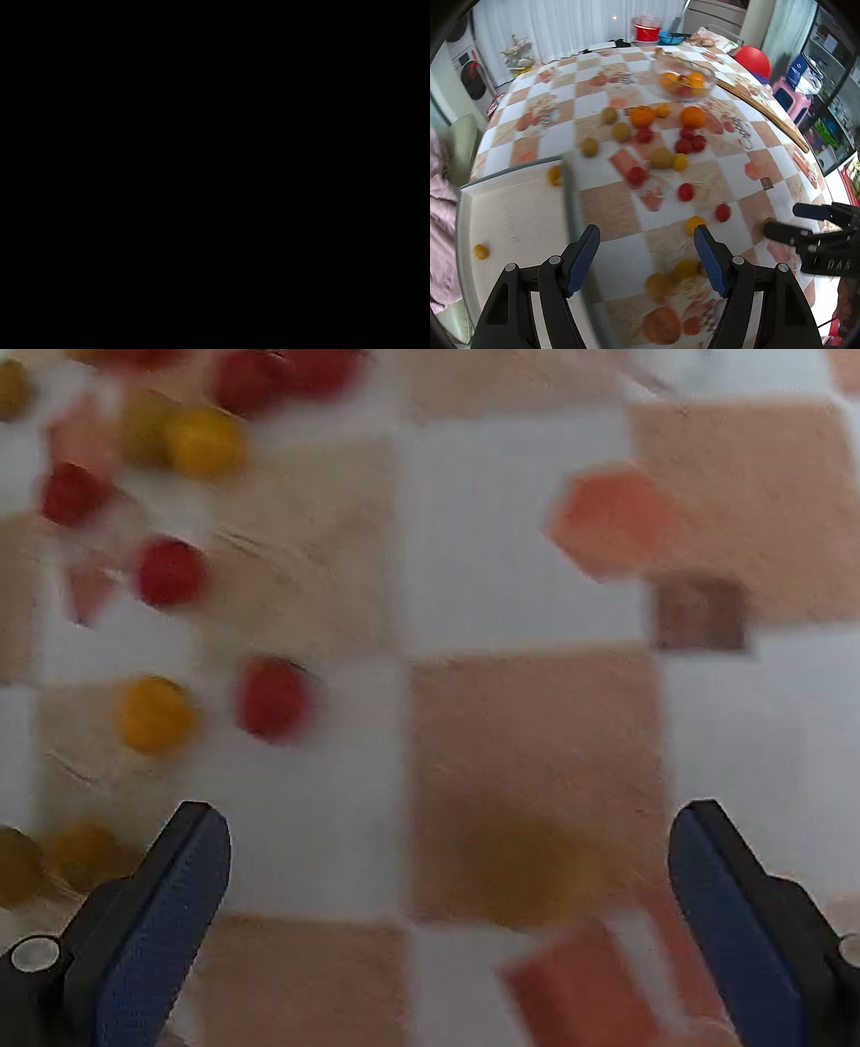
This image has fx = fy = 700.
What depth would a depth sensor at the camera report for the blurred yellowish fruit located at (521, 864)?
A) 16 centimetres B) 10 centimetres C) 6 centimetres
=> A
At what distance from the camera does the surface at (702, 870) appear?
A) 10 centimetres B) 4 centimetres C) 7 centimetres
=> A
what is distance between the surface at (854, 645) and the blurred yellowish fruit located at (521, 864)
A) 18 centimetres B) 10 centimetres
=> B
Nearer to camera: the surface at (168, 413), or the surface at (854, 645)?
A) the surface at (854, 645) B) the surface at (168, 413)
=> A
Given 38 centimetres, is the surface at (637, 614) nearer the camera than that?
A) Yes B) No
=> A
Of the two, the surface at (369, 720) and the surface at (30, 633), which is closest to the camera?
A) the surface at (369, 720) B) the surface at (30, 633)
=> A
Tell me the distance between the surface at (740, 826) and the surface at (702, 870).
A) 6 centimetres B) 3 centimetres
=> A
